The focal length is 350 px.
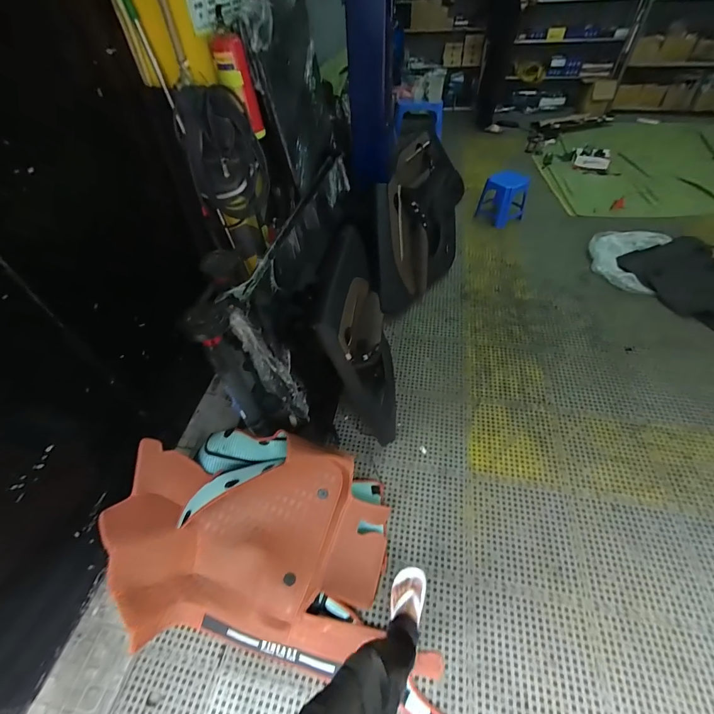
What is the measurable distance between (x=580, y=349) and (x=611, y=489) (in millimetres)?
756

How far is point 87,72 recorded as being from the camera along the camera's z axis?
1.284 metres

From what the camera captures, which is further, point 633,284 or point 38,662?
point 633,284

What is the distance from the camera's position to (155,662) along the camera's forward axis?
3.856ft

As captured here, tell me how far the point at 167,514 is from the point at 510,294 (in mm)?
2300

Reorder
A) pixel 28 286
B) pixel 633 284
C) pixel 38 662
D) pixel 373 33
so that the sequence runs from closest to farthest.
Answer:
pixel 28 286, pixel 38 662, pixel 373 33, pixel 633 284

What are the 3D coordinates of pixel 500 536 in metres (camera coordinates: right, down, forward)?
(0.575, 0.719, 1.409)

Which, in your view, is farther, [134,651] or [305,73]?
[305,73]

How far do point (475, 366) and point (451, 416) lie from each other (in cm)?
36.4

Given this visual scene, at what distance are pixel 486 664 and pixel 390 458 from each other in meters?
0.769

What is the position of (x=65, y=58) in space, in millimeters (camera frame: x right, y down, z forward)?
(-1035, -1062, 1248)

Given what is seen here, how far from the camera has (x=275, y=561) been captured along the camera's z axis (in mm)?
1307

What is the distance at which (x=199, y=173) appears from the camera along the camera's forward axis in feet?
4.666

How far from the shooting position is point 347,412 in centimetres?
176.5

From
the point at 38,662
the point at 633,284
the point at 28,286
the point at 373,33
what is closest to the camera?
the point at 28,286

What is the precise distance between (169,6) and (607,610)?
2.532 metres

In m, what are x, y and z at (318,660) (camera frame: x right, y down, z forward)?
(-0.127, 1.011, 1.169)

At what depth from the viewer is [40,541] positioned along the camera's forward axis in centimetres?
106.8

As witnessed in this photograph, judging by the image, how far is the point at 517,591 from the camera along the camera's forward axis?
4.224 ft

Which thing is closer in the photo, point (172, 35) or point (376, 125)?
point (172, 35)

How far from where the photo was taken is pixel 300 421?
1.720 meters

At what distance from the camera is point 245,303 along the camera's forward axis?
1177 millimetres

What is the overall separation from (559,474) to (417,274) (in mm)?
1385
